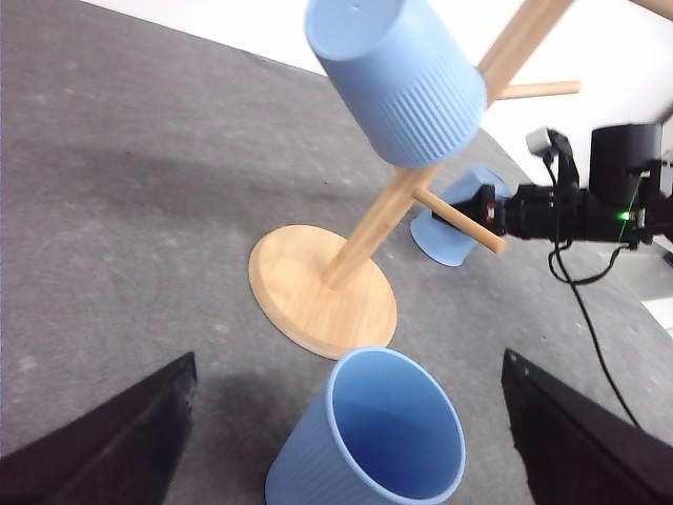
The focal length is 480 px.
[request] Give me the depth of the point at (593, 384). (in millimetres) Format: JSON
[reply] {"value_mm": 591}
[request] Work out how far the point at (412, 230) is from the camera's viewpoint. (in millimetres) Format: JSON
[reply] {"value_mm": 619}
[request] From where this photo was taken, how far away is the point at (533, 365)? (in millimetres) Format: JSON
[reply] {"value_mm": 118}
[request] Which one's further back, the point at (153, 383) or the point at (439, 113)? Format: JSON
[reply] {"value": "point at (439, 113)"}
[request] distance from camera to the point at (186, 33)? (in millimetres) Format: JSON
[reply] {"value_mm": 672}
